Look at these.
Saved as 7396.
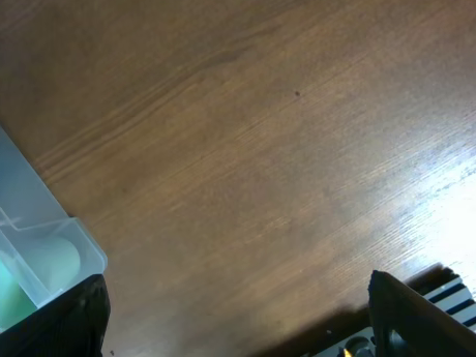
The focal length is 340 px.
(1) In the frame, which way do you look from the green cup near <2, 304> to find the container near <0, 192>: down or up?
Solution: Up.
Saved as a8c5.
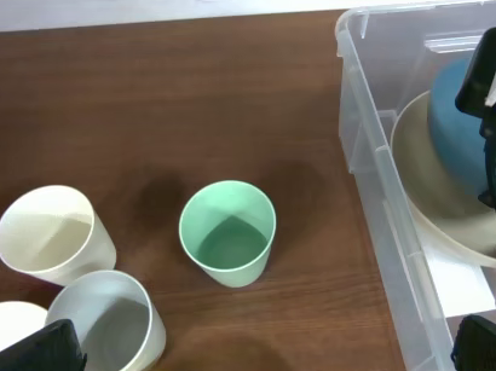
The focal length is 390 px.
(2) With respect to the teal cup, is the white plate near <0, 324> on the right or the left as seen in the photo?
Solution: Left.
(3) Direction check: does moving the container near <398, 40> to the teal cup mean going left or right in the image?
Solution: Left.
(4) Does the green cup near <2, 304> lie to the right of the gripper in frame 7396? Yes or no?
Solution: No.
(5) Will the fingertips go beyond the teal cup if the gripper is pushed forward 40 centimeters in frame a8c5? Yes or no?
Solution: Yes.
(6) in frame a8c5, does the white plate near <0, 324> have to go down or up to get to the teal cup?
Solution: Up.
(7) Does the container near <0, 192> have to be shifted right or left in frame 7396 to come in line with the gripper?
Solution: Right.
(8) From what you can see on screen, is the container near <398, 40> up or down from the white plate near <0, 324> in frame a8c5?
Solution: Up.
